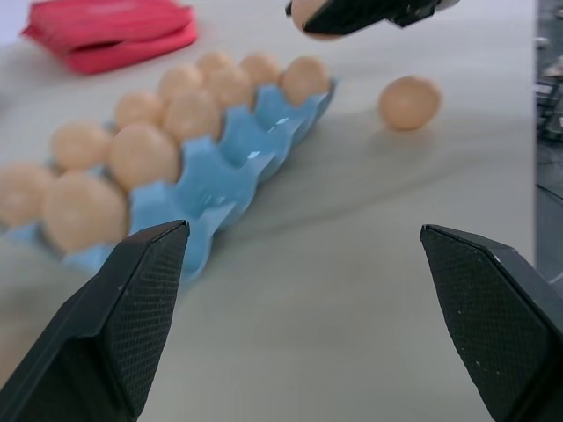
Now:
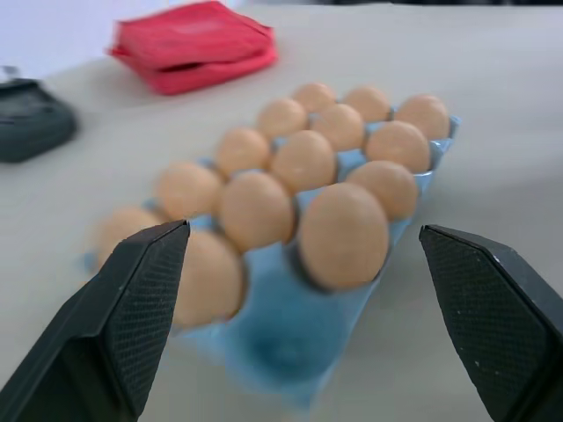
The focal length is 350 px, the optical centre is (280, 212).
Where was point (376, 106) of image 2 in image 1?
[268, 70]
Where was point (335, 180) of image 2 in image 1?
[222, 131]
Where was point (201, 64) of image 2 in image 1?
[118, 43]
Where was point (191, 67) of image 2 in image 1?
[107, 46]
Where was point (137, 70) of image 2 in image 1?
[51, 51]
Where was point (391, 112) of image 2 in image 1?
[281, 74]
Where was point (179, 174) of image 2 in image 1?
[75, 131]
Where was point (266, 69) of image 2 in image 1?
[186, 48]
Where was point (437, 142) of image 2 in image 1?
[315, 95]
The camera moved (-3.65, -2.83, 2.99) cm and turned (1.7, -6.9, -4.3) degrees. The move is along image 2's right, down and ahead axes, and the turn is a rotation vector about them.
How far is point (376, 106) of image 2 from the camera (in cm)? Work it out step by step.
In image 1: (268, 70)
Lens distortion: small
Corrected for the turn = (268, 70) rotated by (-1.7, 6.9, 4.3) degrees = (320, 82)
Shift in x = 320 - 376 = -56 px
Pixels from centre = 320 - 280 = 40 px
Depth = (focal length * move right - pixels from centre * move ahead) / shift = (350 * (-3.65) - 40 * 2.99) / (-56) = (-1277.5 - 119.6) / (-56) = -1397.1 / (-56) = 24.9 cm
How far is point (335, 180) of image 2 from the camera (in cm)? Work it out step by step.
In image 1: (222, 131)
Lens distortion: small
Corrected for the turn = (222, 131) rotated by (-1.7, 6.9, 4.3) degrees = (271, 140)
Shift in x = 271 - 335 = -64 px
Pixels from centre = 271 - 280 = -9 px
Depth = (focal length * move right - pixels from centre * move ahead) / shift = (350 * (-3.65) - (-9) * 2.99) / (-64) = (-1277.5 - (-26.91)) / (-64) = -1250.59 / (-64) = 19.5 cm
